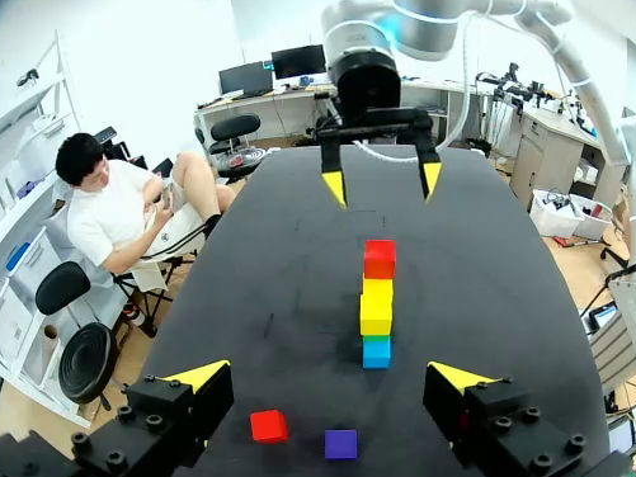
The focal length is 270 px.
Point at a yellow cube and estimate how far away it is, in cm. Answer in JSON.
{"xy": [375, 310], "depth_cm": 25.1}
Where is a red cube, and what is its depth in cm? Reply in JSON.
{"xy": [268, 424], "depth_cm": 23.5}
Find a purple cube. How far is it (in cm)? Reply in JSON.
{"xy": [342, 440], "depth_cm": 21.8}
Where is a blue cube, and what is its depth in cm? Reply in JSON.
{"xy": [375, 345], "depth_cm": 28.4}
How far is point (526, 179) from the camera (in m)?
1.589
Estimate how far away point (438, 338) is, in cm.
31.4
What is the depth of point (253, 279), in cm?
41.7
